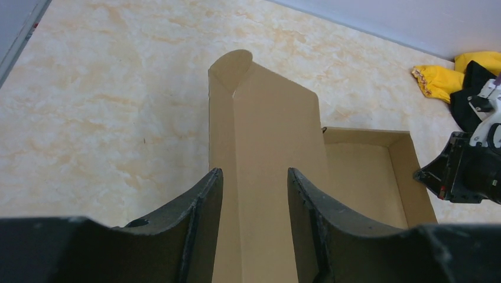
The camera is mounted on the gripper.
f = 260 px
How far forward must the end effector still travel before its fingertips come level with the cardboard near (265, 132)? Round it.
Approximately 12 cm.

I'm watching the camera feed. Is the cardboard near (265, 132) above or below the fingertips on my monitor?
Above.

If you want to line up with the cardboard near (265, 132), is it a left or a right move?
Right.

